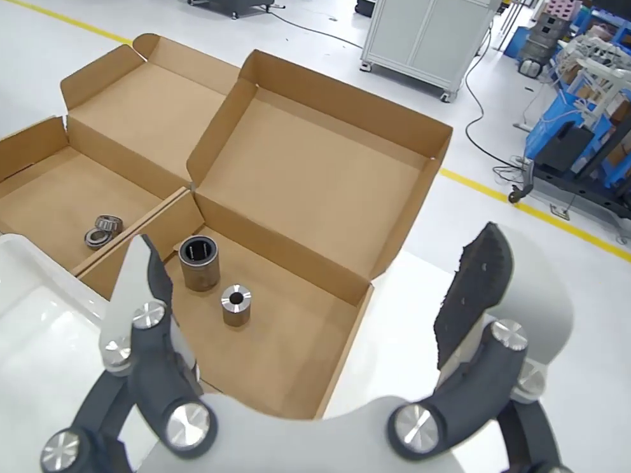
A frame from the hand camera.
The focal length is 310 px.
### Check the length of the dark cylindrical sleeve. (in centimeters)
8.1 cm

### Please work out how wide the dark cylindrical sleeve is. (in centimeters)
4.7 cm

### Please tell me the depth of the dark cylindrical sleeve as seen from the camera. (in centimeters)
38.8 cm

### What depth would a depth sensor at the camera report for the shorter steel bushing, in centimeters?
40.2 cm

